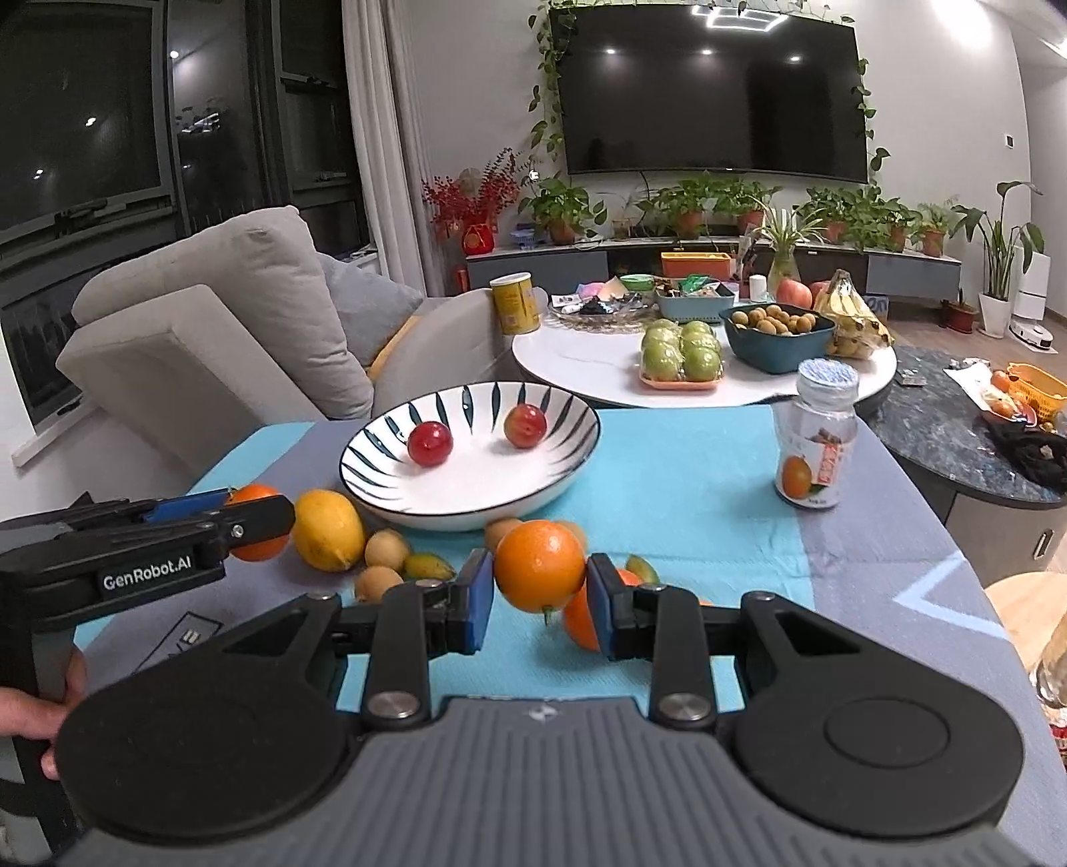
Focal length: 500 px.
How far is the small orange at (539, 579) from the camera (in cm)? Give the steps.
Physical span ≈ 2.7 cm
Edge pixels: (539, 520), (539, 612)
Span in the image = 612 − 520 = 92 px
Distance = focal length × physical span ÷ span in the image = 500 × 2.7 ÷ 92 = 14.7 cm
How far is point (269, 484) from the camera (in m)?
0.376
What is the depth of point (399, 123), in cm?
203.2
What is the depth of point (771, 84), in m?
1.837
